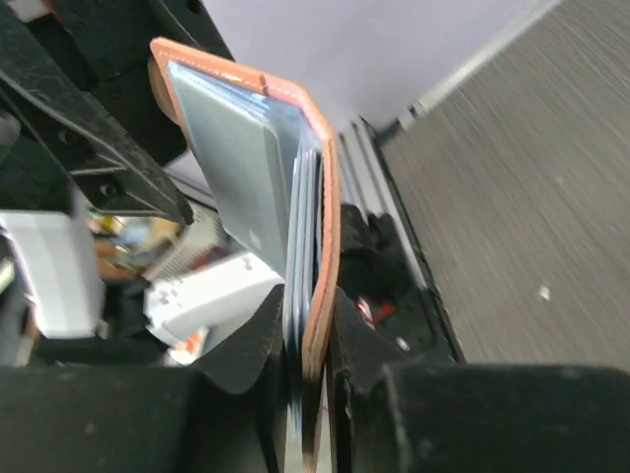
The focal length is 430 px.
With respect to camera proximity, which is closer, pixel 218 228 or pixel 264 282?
pixel 264 282

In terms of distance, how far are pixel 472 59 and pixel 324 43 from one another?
20.9cm

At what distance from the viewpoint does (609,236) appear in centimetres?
37.7

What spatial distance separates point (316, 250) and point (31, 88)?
0.441 ft

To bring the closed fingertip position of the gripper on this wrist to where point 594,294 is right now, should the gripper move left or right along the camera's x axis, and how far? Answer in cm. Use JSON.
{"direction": "right", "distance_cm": 24.8}

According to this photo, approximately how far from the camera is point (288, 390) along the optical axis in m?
0.104

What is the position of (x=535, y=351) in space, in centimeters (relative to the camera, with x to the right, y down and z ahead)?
(20.3, 10.5, 38.7)

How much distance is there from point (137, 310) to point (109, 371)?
0.472 meters

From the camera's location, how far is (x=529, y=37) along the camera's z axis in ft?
1.714

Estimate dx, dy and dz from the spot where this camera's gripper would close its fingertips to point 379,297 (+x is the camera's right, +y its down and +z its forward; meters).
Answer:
(0.077, 0.050, 0.340)

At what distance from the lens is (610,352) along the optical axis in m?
0.345

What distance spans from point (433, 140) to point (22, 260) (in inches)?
19.05

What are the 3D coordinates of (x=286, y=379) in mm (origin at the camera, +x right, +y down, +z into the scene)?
(-7, 34, 102)

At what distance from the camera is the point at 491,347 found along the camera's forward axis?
1.368 feet

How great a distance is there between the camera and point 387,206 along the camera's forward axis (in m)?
0.588

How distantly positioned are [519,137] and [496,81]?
98 mm

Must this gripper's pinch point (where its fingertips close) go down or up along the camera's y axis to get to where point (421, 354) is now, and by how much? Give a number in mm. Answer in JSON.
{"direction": "down", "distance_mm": 108}

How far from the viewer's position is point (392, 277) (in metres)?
0.486

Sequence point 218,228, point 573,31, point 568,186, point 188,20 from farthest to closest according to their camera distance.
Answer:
point 218,228
point 573,31
point 568,186
point 188,20

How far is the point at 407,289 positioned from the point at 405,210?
120mm

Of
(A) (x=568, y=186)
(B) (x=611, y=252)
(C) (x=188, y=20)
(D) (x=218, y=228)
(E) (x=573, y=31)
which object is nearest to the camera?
(C) (x=188, y=20)

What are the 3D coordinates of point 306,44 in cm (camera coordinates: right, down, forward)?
(-1.2, -27.4, 61.0)

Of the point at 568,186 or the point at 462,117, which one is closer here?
the point at 568,186

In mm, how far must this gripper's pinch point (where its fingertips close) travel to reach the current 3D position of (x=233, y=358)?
69

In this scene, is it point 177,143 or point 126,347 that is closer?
point 177,143

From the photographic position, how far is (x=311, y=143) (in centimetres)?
11.3

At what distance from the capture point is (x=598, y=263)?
37.6 cm
